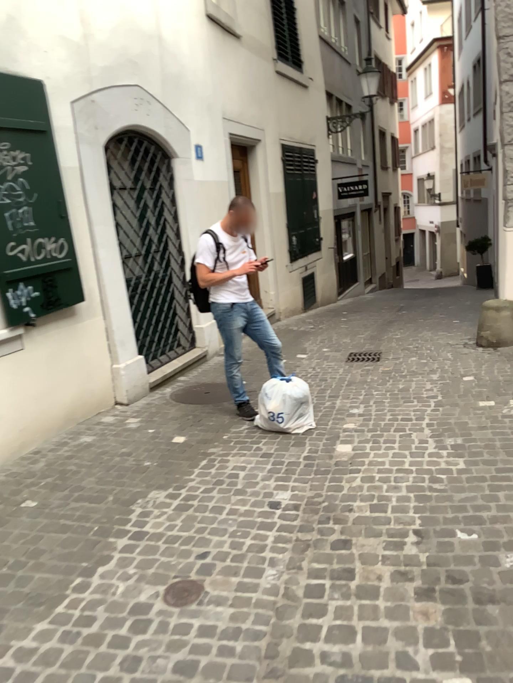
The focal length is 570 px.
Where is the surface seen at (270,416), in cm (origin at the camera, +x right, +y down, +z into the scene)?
(9, 56, 413)

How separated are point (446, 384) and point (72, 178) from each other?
3.47 meters

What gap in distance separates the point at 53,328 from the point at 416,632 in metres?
3.33

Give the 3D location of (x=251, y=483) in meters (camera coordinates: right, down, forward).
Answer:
(-0.04, 0.85, 3.35)

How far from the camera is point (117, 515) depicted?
3086 mm

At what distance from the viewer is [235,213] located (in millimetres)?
4262

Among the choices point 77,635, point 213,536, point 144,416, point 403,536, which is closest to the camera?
point 77,635

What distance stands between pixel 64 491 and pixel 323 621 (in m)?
1.92

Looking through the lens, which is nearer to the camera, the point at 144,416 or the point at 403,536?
the point at 403,536

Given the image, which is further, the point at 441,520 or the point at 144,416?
the point at 144,416

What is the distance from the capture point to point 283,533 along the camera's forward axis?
2762mm

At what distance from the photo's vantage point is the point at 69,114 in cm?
444

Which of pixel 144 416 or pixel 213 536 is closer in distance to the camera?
pixel 213 536

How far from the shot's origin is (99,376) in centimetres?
490

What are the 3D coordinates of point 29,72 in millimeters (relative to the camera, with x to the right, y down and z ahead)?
(-1660, -1948, 4121)

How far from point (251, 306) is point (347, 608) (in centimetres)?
258

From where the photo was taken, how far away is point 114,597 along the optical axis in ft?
7.83

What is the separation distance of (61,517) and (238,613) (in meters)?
1.33

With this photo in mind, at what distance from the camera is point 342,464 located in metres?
3.47

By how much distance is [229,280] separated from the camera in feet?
14.0

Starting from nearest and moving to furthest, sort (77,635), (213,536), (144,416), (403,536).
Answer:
(77,635) < (403,536) < (213,536) < (144,416)

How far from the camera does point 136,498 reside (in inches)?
128

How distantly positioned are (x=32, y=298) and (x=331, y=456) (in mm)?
2339
